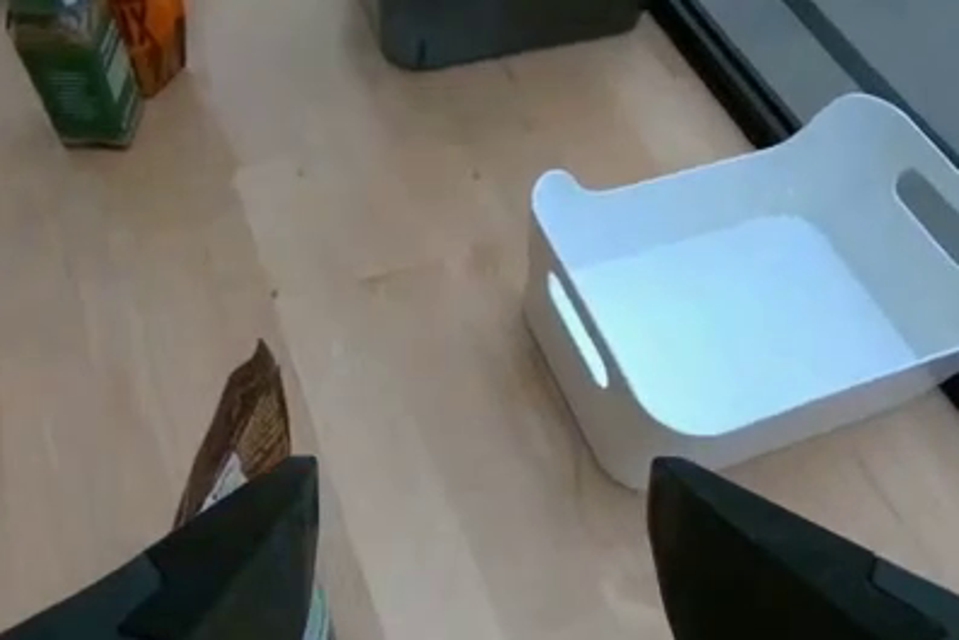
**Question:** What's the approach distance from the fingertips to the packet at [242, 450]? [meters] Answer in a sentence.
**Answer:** To be level with the packet at [242, 450], the gripper must still advance 0.132 meters.

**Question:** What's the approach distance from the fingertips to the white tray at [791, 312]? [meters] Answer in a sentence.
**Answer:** To be level with the white tray at [791, 312], the gripper must still advance 0.288 meters.

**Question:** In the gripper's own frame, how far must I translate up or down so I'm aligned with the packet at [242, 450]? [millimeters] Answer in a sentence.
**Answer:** The TCP, moving up or down in gripper coordinates to center on the packet at [242, 450], needs to go 65 millimeters down.

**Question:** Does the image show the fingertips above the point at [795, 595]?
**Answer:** Yes.

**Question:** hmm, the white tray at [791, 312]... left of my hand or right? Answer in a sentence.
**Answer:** The white tray at [791, 312] lies to the gripper's right.

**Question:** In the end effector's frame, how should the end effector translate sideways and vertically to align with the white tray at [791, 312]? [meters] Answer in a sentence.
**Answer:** The sideways and vertical offset from the gripper's axis to the white tray at [791, 312] is 0.185 meters right and 0.068 meters down.

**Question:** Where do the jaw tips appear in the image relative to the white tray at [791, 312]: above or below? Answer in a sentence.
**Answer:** In the image, the jaw tips are below the white tray at [791, 312].

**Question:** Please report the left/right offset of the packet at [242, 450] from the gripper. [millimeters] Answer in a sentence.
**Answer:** The sideways correction needed to align the end effector with the packet at [242, 450] is 66 millimeters left.

